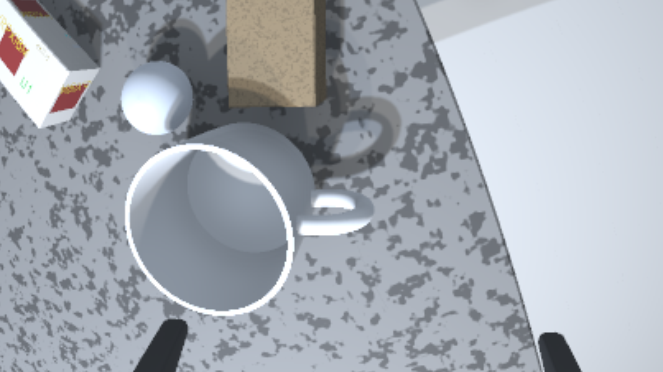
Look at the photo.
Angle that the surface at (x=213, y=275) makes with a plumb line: 1 deg
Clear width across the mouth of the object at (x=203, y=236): 8.3cm
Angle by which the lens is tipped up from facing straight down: 18 deg
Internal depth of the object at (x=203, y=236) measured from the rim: 7.0cm
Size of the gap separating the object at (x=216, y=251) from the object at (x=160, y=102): 1.2cm
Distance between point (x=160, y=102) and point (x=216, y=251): 10.1cm
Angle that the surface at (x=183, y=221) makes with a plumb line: 2 deg
